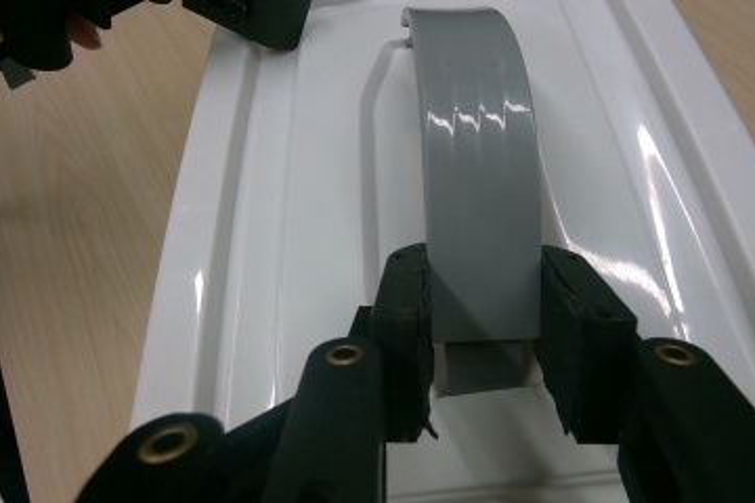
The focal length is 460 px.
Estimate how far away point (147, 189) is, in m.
0.320
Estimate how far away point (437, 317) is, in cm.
9.6
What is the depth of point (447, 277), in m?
0.095
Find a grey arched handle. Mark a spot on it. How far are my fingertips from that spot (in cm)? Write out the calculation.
Where the fingertips would meet: pixel (477, 277), depth ≈ 11.2 cm
Grey arched handle: pixel (477, 120), depth ≈ 9.3 cm
Ahead = object depth - fingertip depth = 9.3 - 11.2 = -1.9 cm
Right of the fingertips ≈ -0.2 cm
Down from the fingertips ≈ -3.3 cm
Distance = √(ahead² + right² + down²) = √((-1.9)² + (-0.2)² + (-3.3)²) = 3.8 cm
